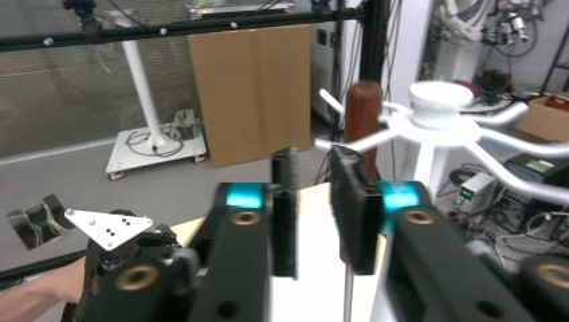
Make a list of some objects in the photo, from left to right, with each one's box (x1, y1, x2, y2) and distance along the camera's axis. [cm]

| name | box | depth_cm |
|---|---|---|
| white wheeled stand | [106, 11, 207, 180] | 215.7 |
| cardboard box | [188, 25, 311, 168] | 185.0 |
| grey power supply box | [455, 173, 495, 215] | 148.4 |
| cardboard box | [515, 97, 569, 142] | 201.9 |

